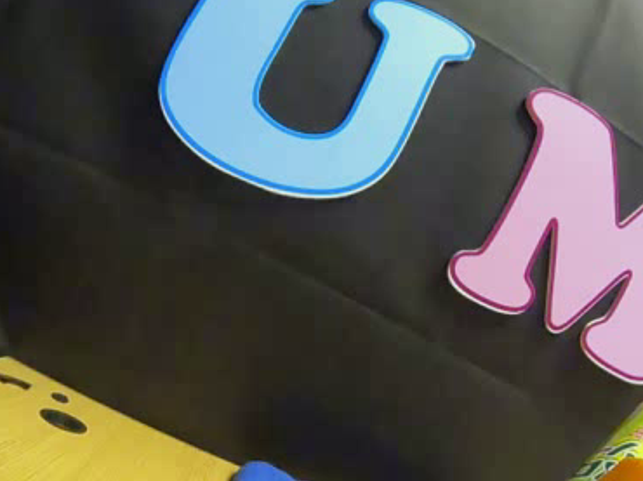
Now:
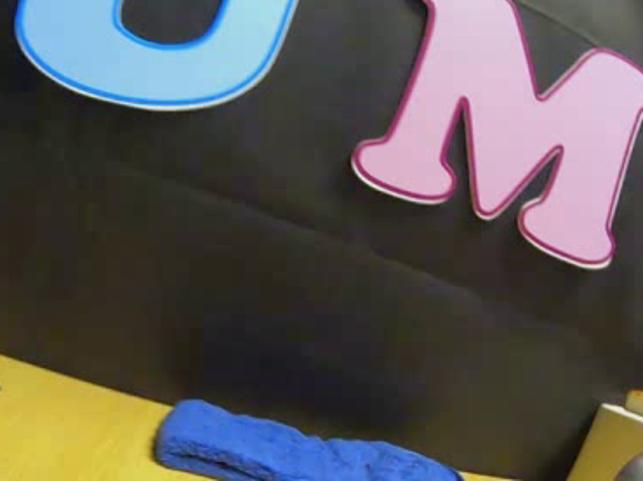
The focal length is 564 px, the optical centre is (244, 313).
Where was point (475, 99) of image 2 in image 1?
[563, 221]
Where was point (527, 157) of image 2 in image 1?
[599, 279]
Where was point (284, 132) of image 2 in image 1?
[390, 231]
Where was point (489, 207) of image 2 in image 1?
[558, 322]
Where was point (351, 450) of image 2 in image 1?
out of view
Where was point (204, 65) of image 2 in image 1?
[331, 157]
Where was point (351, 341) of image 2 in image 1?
[414, 428]
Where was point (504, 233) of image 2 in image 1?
[568, 347]
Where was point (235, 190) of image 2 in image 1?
[338, 277]
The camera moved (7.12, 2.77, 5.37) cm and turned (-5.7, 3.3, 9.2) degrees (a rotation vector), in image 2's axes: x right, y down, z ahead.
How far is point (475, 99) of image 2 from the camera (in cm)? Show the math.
Match in image 1: (563, 221)
Lens distortion: too large to triangulate
Depth by eye ≈ 61.2 cm
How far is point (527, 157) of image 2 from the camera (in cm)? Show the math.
Match in image 1: (599, 279)
Lens distortion: too large to triangulate
Depth by eye ≈ 63.1 cm
